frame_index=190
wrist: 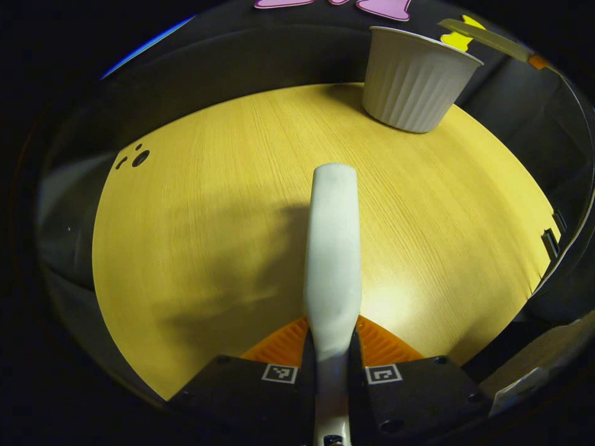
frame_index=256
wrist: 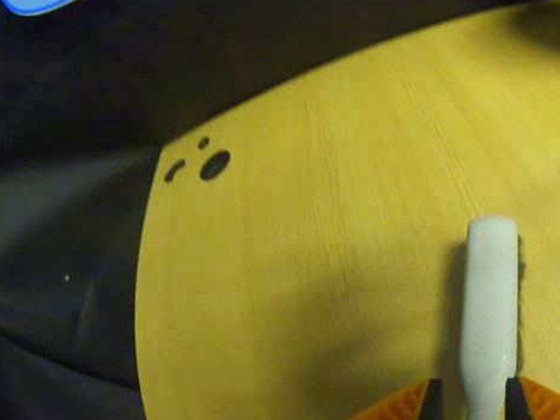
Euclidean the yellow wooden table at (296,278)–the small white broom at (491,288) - 7 in
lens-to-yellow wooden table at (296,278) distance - 12 in
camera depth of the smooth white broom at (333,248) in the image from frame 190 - 4 in
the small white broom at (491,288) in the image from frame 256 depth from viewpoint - 6 in
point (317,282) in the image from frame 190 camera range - 4 in
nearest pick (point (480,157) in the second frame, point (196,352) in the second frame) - point (480,157) in the second frame
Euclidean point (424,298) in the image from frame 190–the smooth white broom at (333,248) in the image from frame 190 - 5 in
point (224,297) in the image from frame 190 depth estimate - 6 in
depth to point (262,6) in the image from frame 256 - 14 in
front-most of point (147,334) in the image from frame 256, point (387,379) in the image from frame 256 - point (387,379) in the image from frame 256
